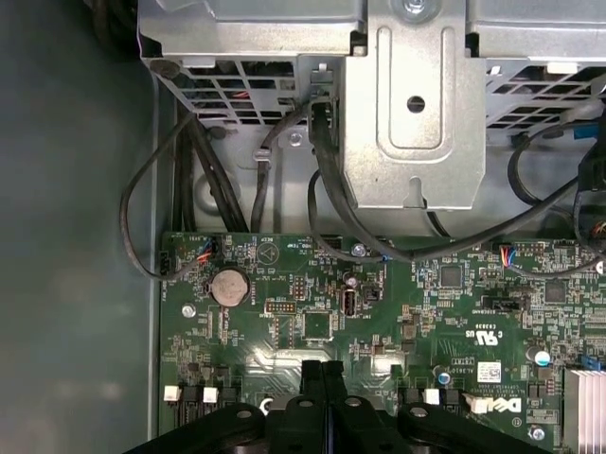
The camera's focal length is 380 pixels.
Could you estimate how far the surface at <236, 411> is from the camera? The distance between the lens and the surface at <236, 411> is 11.0 centimetres.
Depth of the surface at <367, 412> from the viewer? The camera is separated from the surface at <367, 412> by 10.5 centimetres.
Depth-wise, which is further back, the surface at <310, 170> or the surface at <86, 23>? Between the surface at <310, 170> and the surface at <86, 23>, the object deeper in the scene is the surface at <310, 170>.
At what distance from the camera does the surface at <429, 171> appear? The range from the camera to the surface at <429, 171> is 12.8 centimetres.
